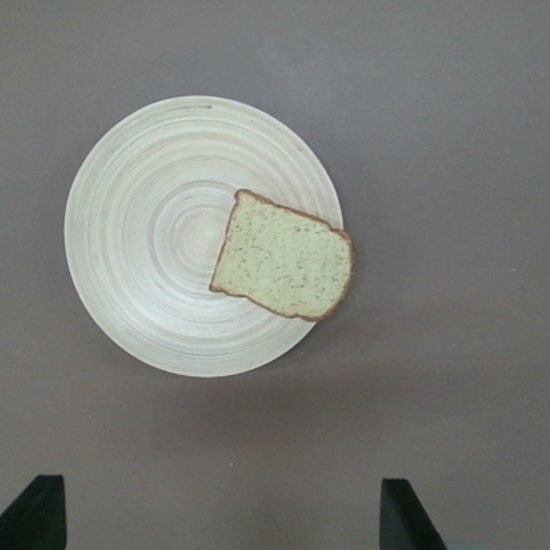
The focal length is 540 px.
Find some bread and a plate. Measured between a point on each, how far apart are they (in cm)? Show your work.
Bread: at (284, 259), depth ≈ 55.6 cm
Plate: at (149, 206), depth ≈ 58.8 cm
Offset across the image ≈ 15.9 cm
Depth offset = 58.8 - 55.6 = 3.2 cm
Total distance = sqrt(offset across the image^2 + depth offset^2) = sqrt(15.9^2 + 3.2^2) = 16.2 cm
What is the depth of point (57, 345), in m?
0.64
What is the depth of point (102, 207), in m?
0.58
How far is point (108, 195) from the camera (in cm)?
57.5
